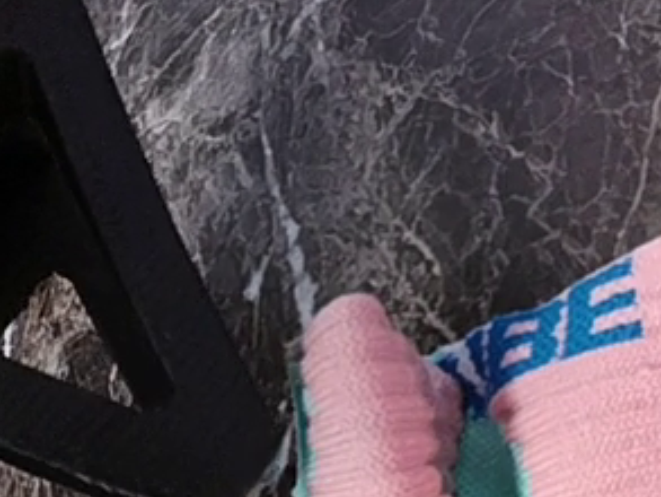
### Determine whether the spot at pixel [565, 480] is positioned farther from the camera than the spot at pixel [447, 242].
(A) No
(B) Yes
A

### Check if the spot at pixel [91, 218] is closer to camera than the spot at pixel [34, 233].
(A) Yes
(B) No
A

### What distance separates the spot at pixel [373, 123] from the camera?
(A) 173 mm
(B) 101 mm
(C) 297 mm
A

